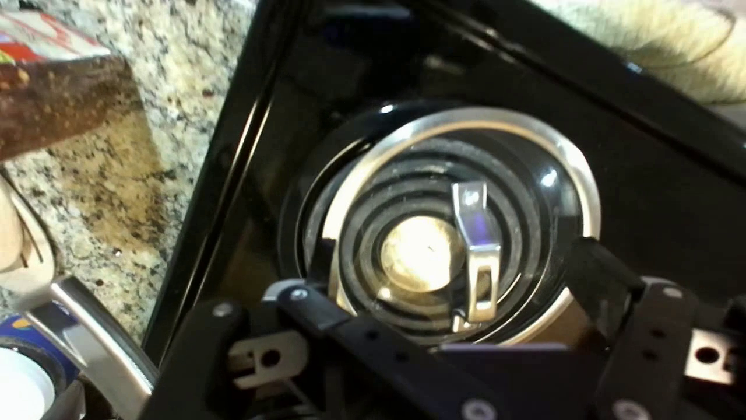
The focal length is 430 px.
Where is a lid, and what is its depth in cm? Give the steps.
Pixel: (464, 202)
Opposite edges: (345, 176), (557, 264)
Size in the image = sqrt((557 - 345)^2 + (264 - 176)^2) = 230 px
Real size: about 14.7 cm
Depth = focal length * real size / size in the image = 430 * 14.7 / 230 = 27.5 cm
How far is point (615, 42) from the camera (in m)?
0.30
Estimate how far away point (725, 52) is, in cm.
29.4
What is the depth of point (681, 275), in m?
0.29
